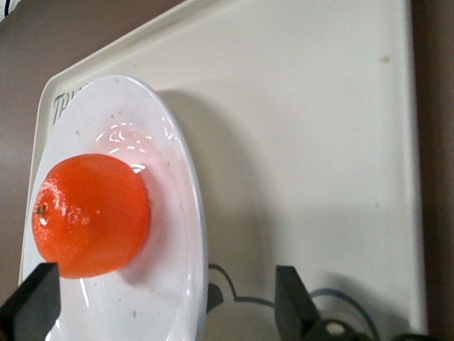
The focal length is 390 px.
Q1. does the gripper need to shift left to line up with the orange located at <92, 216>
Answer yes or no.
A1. yes

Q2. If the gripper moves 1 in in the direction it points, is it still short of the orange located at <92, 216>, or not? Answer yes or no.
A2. yes

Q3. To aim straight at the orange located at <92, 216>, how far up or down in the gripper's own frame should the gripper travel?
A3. up 0.4 in

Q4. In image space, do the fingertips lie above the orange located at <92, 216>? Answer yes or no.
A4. no

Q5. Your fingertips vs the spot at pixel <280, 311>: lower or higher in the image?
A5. higher

